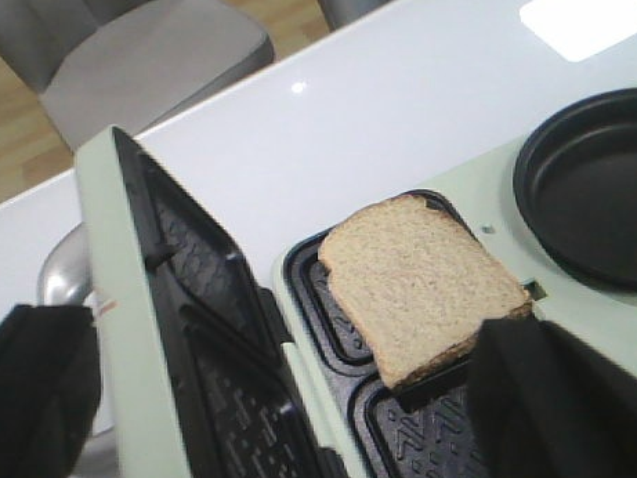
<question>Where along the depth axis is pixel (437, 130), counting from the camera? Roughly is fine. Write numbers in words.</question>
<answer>Sixty-four centimetres</answer>
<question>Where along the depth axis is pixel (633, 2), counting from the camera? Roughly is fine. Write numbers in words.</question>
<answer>Sixty-seven centimetres</answer>
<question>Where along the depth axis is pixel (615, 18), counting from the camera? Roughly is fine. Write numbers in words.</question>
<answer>Sixty-six centimetres</answer>
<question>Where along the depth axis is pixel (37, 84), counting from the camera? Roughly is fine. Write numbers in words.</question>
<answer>One hundred forty-one centimetres</answer>
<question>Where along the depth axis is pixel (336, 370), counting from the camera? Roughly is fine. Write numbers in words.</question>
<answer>Forty-five centimetres</answer>
